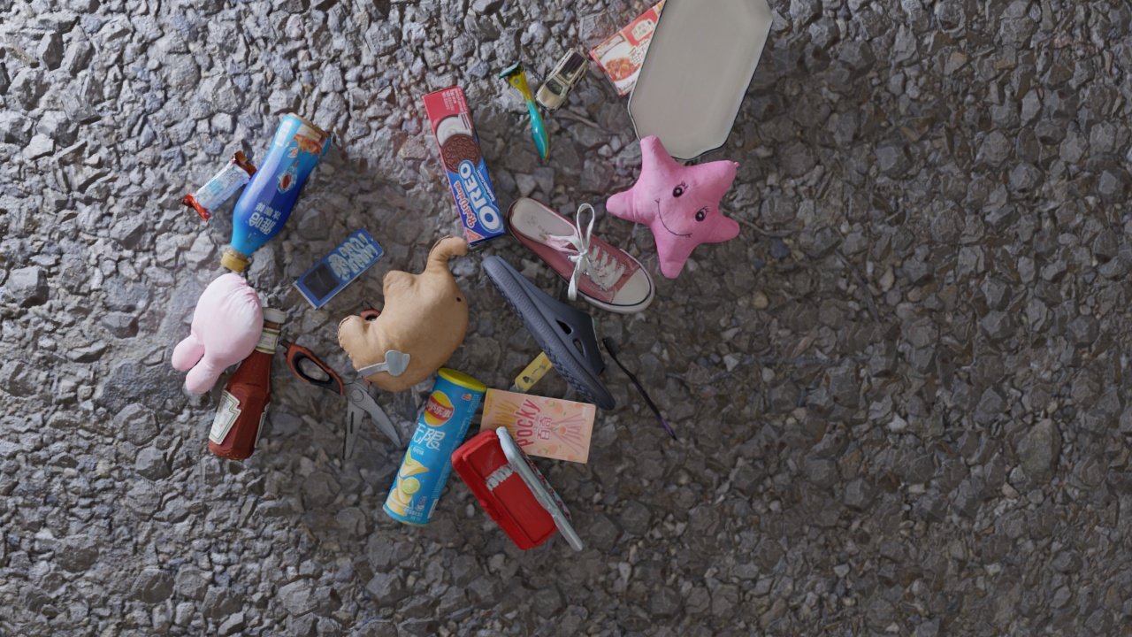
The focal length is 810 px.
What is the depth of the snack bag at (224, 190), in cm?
107.7
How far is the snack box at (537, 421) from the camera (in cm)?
114.4
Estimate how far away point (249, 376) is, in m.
1.063
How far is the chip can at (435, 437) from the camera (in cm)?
112.3
